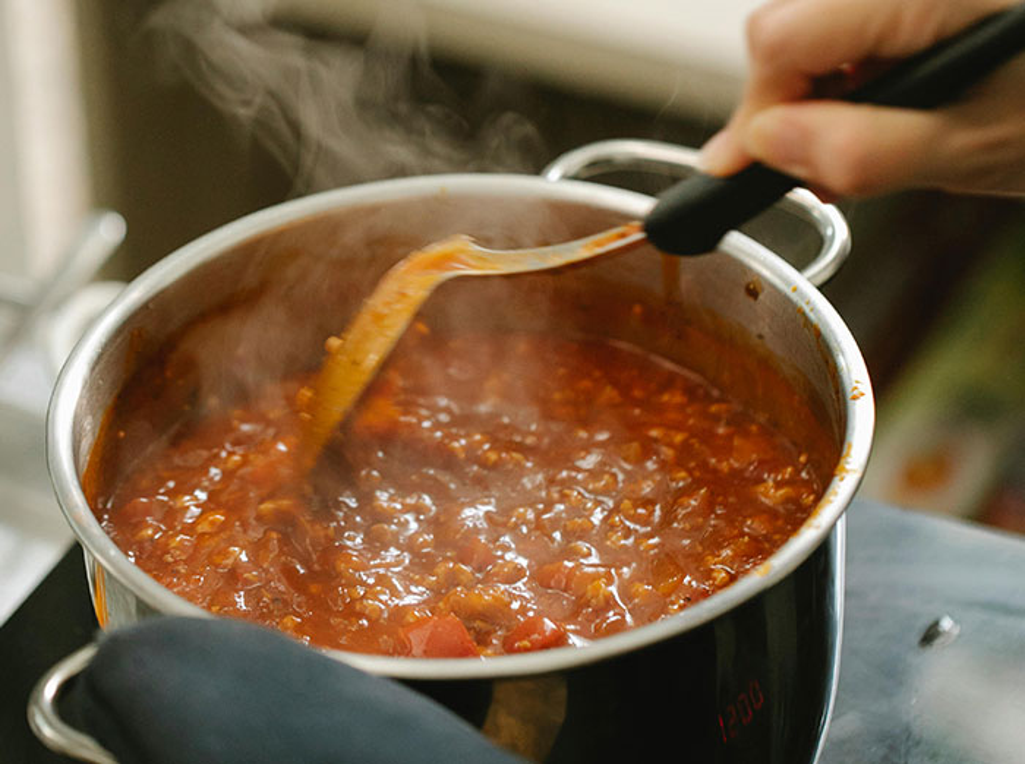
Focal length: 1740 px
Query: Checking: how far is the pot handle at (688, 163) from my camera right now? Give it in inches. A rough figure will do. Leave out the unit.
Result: 22
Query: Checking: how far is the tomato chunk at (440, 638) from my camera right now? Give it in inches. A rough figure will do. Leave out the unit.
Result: 19
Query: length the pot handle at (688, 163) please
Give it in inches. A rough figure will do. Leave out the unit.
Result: 4
